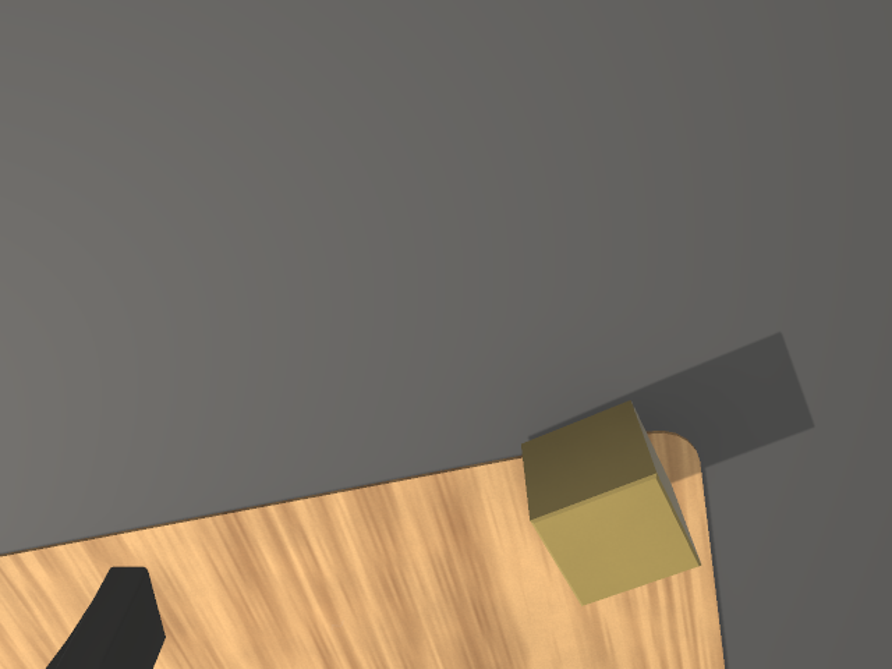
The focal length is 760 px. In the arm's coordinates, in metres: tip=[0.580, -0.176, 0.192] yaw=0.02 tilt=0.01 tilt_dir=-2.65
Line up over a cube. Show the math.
Cube: at (605, 505)
Where the gripper would land: (496, 266)
Offset right in the image ≈ 0.029 m
Offset up in the image ≈ -0.054 m
Image right, in the arm's axes = (cos(yaw), sin(yaw)) = (cos(0.02), sin(0.02)) = (1.000, 0.020)
Image up, in the arm's axes = (-sin(yaw), cos(yaw)) = (-0.020, 1.000)
Move = offset right × image right + offset up × image up = 0.029 × (1.000, 0.020) + (-0.054) × (-0.020, 1.000) = (0.030, -0.053) m
Goal = tip + move = (0.580, -0.176) + (0.030, -0.053) = (0.610, -0.229) m
Length of the move = √(0.030² + (-0.053)²) = 0.061 m
Lined up before the move (within 0.02 m)? 0.061 ≥ 0.02, so no
